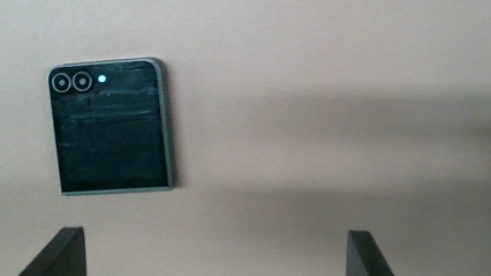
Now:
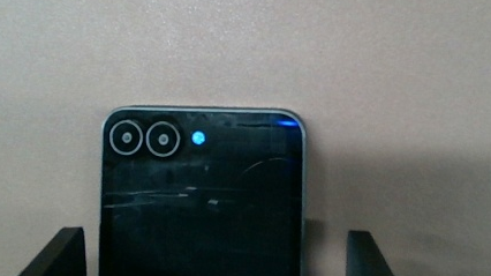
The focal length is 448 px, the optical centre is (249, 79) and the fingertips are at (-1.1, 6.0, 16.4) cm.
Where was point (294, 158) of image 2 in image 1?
[154, 84]
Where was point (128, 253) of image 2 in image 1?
[72, 146]
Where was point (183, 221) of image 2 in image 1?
[100, 125]
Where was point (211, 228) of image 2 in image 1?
[115, 127]
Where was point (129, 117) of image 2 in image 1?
[62, 71]
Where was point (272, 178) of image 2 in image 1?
[144, 96]
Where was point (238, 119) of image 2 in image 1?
[122, 66]
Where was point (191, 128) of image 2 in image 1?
[97, 73]
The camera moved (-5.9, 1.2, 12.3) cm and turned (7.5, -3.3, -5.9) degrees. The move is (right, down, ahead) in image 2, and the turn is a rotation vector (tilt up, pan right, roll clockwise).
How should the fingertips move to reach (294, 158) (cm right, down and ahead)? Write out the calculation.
In image 1: (154, 84)
Lens distortion: small
Without the rotation = (154, 84) rotated by (-7.5, 3.3, 5.9) degrees = (177, 134)
Disparity in x = 177 - 294 = -117 px
Pixels from centre = 177 - 249 = -72 px
Depth = (focal length * move right - pixels from centre * move ahead) / disparity = (448 * (-5.9) - (-72) * 12.3) / (-117) = (-2643.2 - (-885.6)) / (-117) = -1757.6 / (-117) = 15.0 cm
Right of the camera = (x - centre x) * depth / focal length = (294 - 249) * 15.0 / 448 = 1.5 cm
Down from the camera = (y - centre y) * depth / focal length = (158 - 79) * 15.0 / 448 = 2.6 cm
From the fingertips = (right, down, depth) - fingertips = (1.5, 2.6, 15.0) - (-1.1, 6.0, 16.4) = (2.6, -3.4, -1.4) cm
Is that point where the fingertips would close? no
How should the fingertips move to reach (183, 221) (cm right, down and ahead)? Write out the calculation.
In image 1: (100, 125)
Lens distortion: small
Without the rotation = (100, 125) rotated by (-7.5, 3.3, 5.9) degrees = (119, 170)
Disparity in x = 119 - 183 = -64 px
Pixels from centre = 119 - 249 = -130 px
Depth = (focal length * move right - pixels from centre * move ahead) / disparity = (448 * (-5.9) - (-130) * 12.3) / (-64) = (-2643.2 - (-1599)) / (-64) = -1044.2 / (-64) = 16.3 cm
Right of the camera = (x - centre x) * depth / focal length = (183 - 249) * 16.3 / 448 = -2.4 cm
Down from the camera = (y - centre y) * depth / focal length = (221 - 79) * 16.3 / 448 = 5.2 cm
From the fingertips = (right, down, depth) - fingertips = (-2.4, 5.2, 16.3) - (-1.1, 6.0, 16.4) = (-1.3, -0.8, -0.1) cm
Is that point where the fingertips would close? yes
